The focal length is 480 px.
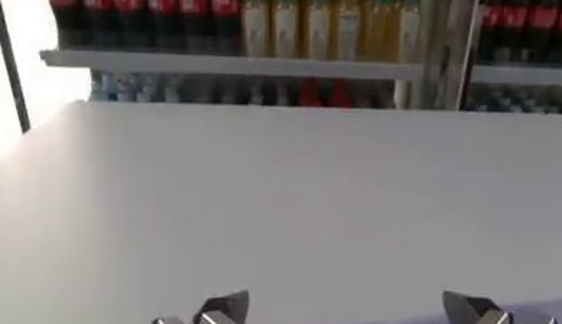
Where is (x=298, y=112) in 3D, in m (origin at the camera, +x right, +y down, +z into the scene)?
(0.024, -0.065, 0.638)

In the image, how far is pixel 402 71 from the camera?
1.131 meters

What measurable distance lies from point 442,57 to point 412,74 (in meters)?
0.099

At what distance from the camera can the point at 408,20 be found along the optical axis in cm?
111.0

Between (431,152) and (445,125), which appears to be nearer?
(431,152)

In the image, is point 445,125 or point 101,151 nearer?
point 101,151

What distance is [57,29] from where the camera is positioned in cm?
115.1

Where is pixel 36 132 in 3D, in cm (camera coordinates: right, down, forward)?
(-27.4, -3.3, 56.0)

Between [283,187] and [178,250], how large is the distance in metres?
0.130

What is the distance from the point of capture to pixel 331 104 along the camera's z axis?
123.0cm

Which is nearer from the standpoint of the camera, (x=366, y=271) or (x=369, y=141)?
(x=366, y=271)

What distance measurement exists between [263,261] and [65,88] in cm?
144.7

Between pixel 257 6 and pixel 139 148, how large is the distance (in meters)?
0.671

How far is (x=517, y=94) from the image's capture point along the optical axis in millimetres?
1359

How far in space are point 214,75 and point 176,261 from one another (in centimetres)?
108.3

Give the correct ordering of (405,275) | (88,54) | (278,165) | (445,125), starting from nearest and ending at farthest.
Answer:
(405,275), (278,165), (445,125), (88,54)

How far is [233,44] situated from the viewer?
1143 millimetres

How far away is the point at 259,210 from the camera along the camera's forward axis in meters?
0.427

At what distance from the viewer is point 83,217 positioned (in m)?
0.411

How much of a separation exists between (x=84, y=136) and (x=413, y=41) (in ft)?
2.704

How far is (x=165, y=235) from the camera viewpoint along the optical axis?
0.392 m

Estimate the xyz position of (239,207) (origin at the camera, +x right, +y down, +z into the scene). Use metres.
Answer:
(-0.037, 0.041, 0.429)

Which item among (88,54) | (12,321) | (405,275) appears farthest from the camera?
(88,54)
